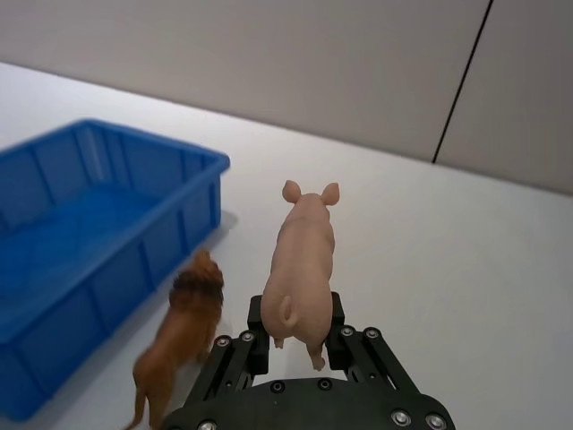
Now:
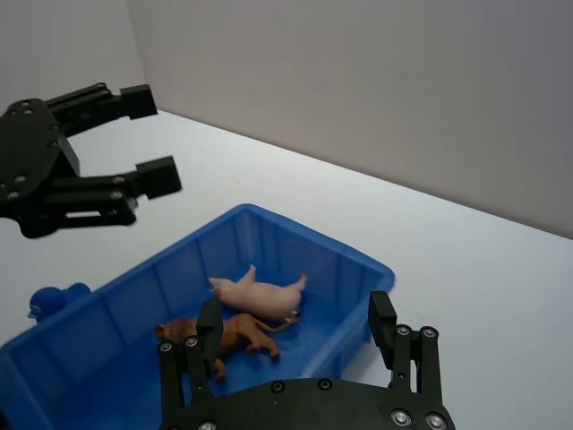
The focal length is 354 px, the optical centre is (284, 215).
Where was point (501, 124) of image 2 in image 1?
[320, 53]
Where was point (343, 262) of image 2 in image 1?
[185, 155]
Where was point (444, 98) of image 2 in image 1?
[274, 33]
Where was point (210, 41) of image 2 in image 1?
out of view
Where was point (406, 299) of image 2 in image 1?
[251, 196]
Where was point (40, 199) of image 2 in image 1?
out of view
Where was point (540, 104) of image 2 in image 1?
[343, 33]
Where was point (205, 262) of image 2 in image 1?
[47, 178]
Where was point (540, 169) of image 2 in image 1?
[351, 91]
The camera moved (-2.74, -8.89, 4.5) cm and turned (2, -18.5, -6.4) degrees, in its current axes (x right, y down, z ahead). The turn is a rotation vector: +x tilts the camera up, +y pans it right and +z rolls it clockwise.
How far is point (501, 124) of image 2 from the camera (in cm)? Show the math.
Match in image 1: (320, 53)
Lens distortion: small
Corrected for the turn = (320, 53) rotated by (-2, 18.5, 6.4) degrees = (462, 65)
Disparity in y = 65 - 124 = -59 px
Pixels from centre = 65 - 215 = -150 px
Depth = (focal length * move down - pixels from centre * move ahead) / disparity = (354 * (-8.89) - (-150) * 4.5) / (-59) = (-3147.06 - (-675)) / (-59) = -2472.06 / (-59) = 41.9 cm
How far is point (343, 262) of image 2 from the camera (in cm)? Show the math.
Match in image 1: (185, 155)
Lens distortion: small
Corrected for the turn = (185, 155) rotated by (-2, 18.5, 6.4) degrees = (308, 166)
Disparity in y = 166 - 262 = -96 px
Pixels from centre = 166 - 215 = -49 px
Depth = (focal length * move down - pixels from centre * move ahead) / disparity = (354 * (-8.89) - (-49) * 4.5) / (-96) = (-3147.06 - (-220.5)) / (-96) = -2926.56 / (-96) = 30.5 cm
